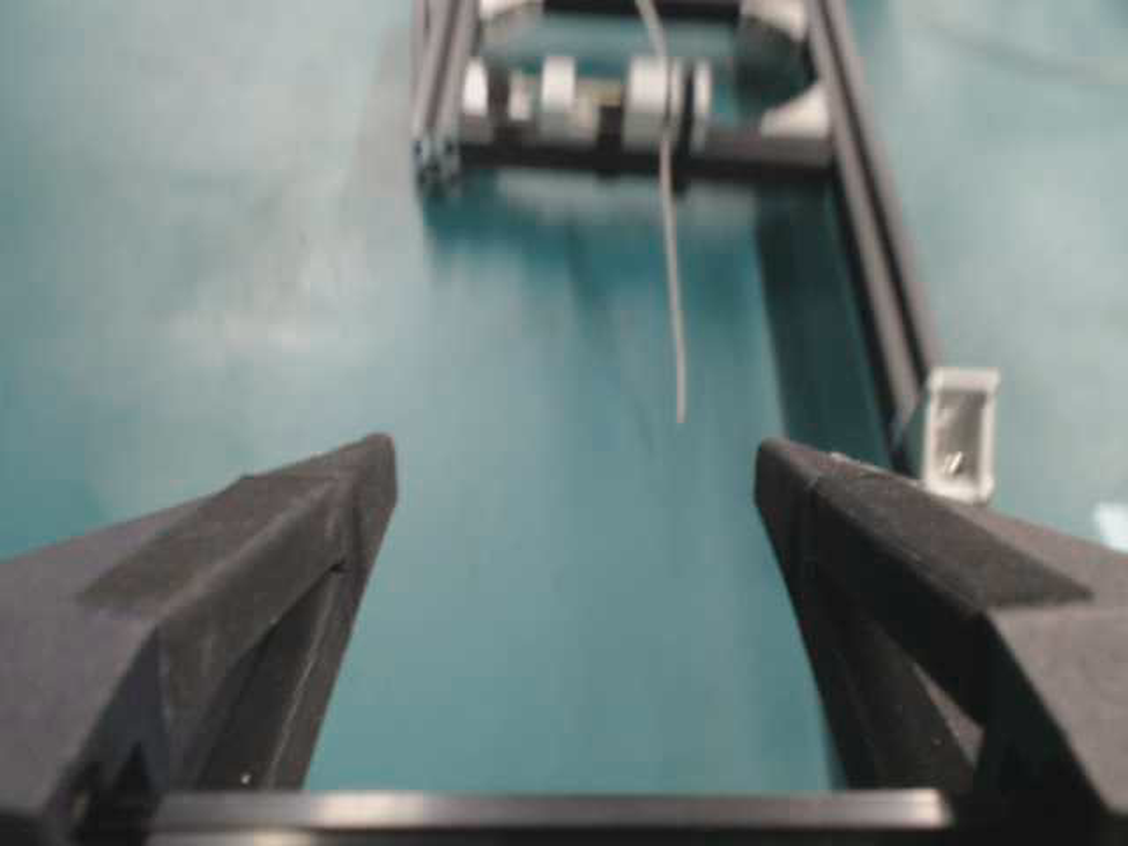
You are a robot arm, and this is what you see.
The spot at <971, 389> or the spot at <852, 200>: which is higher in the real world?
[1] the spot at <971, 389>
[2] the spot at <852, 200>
[1]
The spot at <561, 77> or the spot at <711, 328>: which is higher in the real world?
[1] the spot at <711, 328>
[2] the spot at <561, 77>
[2]
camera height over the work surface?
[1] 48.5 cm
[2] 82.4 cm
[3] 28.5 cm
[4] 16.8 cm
[3]
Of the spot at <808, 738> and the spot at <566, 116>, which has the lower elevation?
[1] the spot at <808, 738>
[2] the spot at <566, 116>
[1]
